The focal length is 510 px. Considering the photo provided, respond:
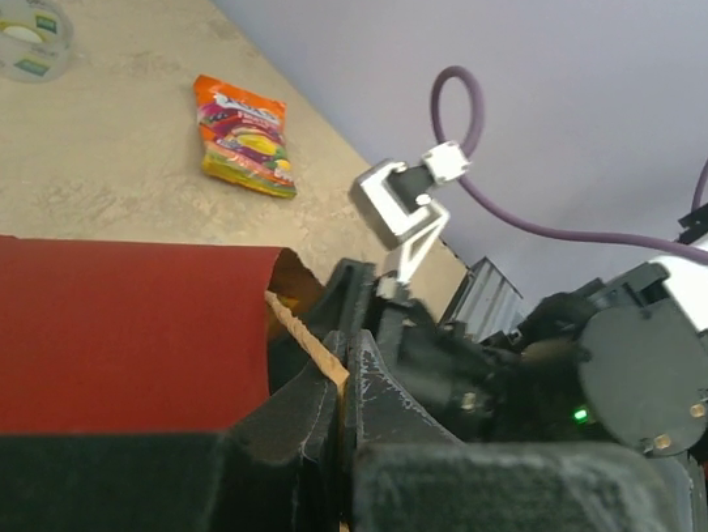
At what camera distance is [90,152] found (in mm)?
551

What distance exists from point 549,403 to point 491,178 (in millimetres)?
654

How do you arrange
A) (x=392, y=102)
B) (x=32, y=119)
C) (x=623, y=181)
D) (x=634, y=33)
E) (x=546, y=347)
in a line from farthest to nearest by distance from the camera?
(x=392, y=102) > (x=623, y=181) > (x=634, y=33) > (x=32, y=119) > (x=546, y=347)

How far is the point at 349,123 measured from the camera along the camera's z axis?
34.23 inches

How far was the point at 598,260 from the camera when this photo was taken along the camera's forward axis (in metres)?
0.791

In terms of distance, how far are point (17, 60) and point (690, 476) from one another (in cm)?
120.2

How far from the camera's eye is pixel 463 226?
34.33 inches

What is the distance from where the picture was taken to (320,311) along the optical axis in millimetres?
236

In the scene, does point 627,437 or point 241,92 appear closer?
point 627,437

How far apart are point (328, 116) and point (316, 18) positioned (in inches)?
6.19

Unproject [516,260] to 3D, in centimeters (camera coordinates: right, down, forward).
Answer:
(28.1, -0.9, 86.3)

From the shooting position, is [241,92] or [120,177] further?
[241,92]

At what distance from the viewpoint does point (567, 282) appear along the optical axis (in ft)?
2.739

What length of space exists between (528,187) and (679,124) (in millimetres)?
220

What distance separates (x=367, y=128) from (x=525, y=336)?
25.36 inches

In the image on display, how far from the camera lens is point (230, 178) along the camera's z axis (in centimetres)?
62.5

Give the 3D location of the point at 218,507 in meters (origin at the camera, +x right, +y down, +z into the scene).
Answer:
(-0.009, 0.016, 0.034)

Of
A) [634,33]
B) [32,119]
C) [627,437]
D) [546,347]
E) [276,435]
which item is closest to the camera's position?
[276,435]

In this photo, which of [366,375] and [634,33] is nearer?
[366,375]

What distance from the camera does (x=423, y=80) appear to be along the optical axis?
776 millimetres

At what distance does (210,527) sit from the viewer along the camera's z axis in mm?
33

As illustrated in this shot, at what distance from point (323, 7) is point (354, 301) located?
705 mm

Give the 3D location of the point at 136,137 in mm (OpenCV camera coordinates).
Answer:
(-253, -149, 596)
